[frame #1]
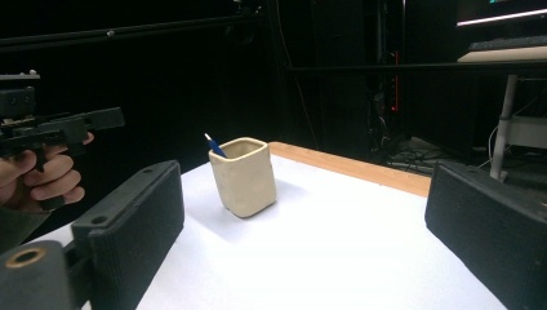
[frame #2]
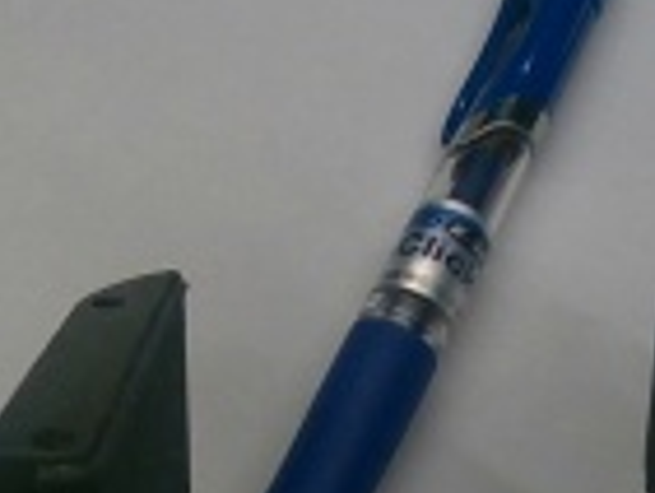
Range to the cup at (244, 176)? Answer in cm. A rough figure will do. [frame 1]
About 43 cm from the camera.

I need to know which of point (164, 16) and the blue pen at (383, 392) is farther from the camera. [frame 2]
Point (164, 16) is further away.

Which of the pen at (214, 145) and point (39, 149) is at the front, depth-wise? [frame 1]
Point (39, 149), by the look of it.

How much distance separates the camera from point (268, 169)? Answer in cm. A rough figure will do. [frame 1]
Approximately 45 cm.

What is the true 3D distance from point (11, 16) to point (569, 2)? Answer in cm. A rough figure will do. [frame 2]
About 9 cm apart.

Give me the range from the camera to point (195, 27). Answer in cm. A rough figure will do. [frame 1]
105 cm, roughly.

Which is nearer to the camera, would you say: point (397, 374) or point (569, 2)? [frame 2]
Point (397, 374) sits closer.

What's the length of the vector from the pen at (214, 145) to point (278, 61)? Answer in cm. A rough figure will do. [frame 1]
105 cm or so.

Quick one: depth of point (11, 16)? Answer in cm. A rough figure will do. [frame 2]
17 cm.

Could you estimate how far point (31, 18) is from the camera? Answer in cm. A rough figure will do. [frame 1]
The camera is 76 cm from point (31, 18).

